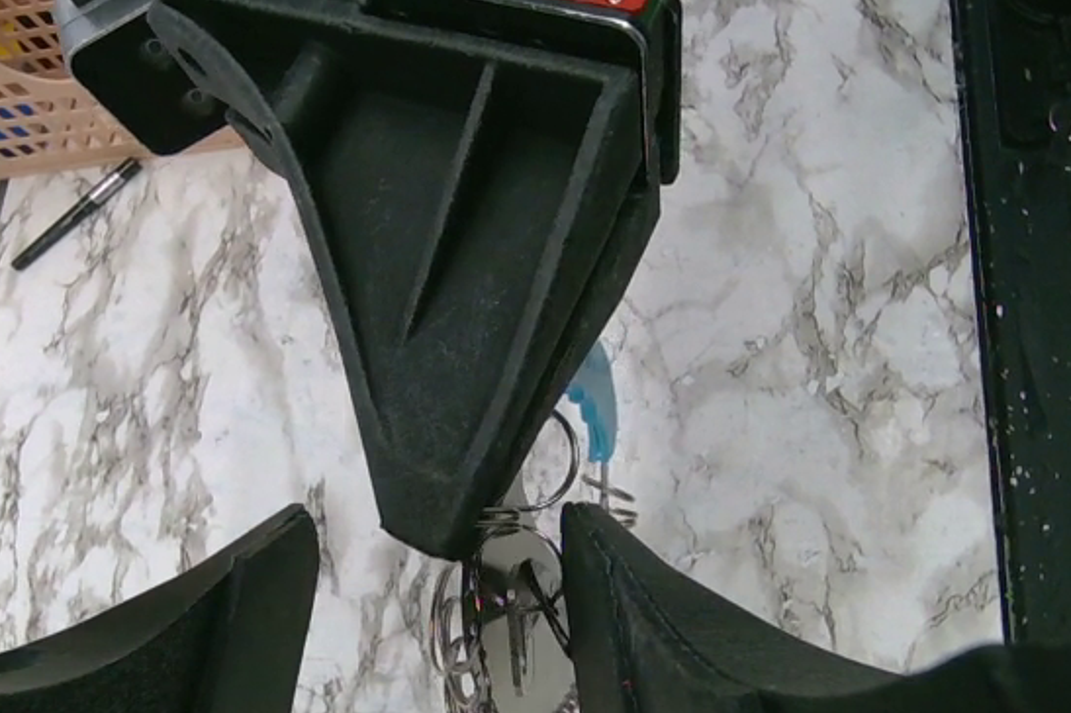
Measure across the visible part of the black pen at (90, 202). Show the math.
Actual span ≈ 12.9 cm
Opposite edges: (17, 269), (136, 161)
Span in the image = √((136 − 17)² + (269 − 161)²) = 161 px
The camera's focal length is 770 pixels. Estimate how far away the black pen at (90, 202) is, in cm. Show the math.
Depth = focal length × actual span / span in the image = 770 × 12.9 / 161 = 61.7 cm
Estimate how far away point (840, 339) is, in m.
0.427
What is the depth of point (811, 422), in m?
0.420
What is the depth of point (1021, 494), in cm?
38.4
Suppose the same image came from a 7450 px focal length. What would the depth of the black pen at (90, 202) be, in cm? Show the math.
Depth = focal length × actual span / span in the image = 7450 × 12.9 / 161 = 596.9 cm
